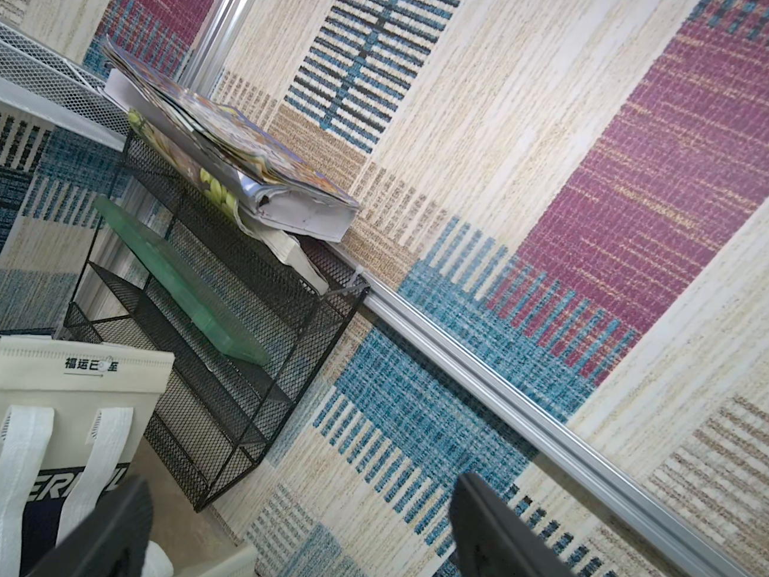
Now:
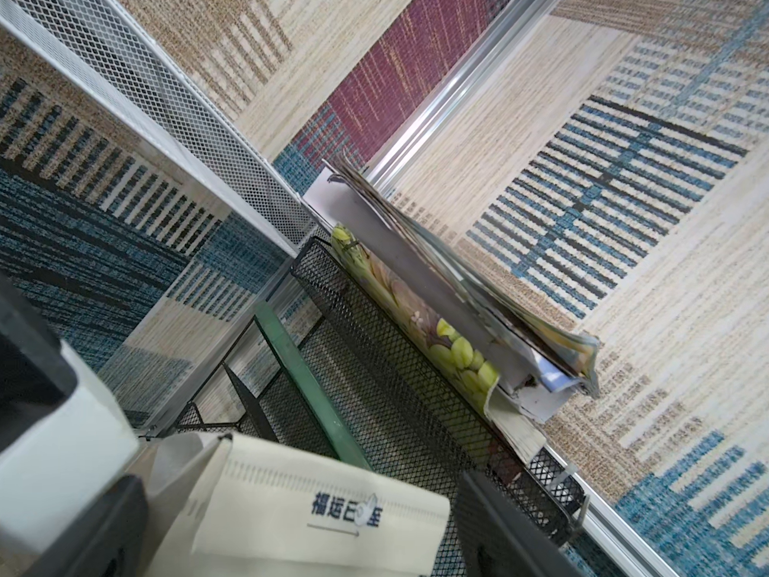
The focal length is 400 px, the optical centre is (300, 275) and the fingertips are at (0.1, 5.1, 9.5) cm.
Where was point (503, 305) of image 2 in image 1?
[214, 142]
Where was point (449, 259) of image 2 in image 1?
[184, 116]
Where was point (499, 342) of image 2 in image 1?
[224, 173]
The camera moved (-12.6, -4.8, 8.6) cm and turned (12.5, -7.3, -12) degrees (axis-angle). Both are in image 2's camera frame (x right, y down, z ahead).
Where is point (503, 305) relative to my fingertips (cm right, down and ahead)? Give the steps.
Same point in image 1: (214, 142)
Lens distortion: small
Corrected for the turn = (214, 142) rotated by (-12.5, 7.3, 12) degrees = (288, 226)
Parallax in x = 288 - 503 = -215 px
Pixels from centre = 288 - 300 = -12 px
Depth = (focal length * move right - pixels from centre * move ahead) / parallax = (400 * (-12.6) - (-12) * 8.6) / (-215) = (-5040 - (-103.2)) / (-215) = -4936.8 / (-215) = 23.0 cm
Right of the camera = (x - centre x) * depth / focal length = (503 - 300) * 23.0 / 400 = 11.7 cm
Down from the camera = (y - centre y) * depth / focal length = (305 - 275) * 23.0 / 400 = 1.7 cm
Offset = (right, down, depth) - fingertips = (11.7, 1.7, 23.0) - (0.1, 5.1, 9.5) = (11.6, -3.4, 13.5) cm
Between the fingers? no
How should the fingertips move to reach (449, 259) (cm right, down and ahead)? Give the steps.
Same point in image 1: (184, 116)
Lens distortion: small
Corrected for the turn = (184, 116) rotated by (-12.5, 7.3, 12) degrees = (266, 199)
Parallax in x = 266 - 449 = -183 px
Pixels from centre = 266 - 300 = -34 px
Depth = (focal length * move right - pixels from centre * move ahead) / parallax = (400 * (-12.6) - (-34) * 8.6) / (-183) = (-5040 - (-292.4)) / (-183) = -4747.6 / (-183) = 25.9 cm
Right of the camera = (x - centre x) * depth / focal length = (449 - 300) * 25.9 / 400 = 9.6 cm
Down from the camera = (y - centre y) * depth / focal length = (259 - 275) * 25.9 / 400 = -1.0 cm
Offset = (right, down, depth) - fingertips = (9.6, -1.0, 25.9) - (0.1, 5.1, 9.5) = (9.5, -6.1, 16.4) cm
Between the fingers? no
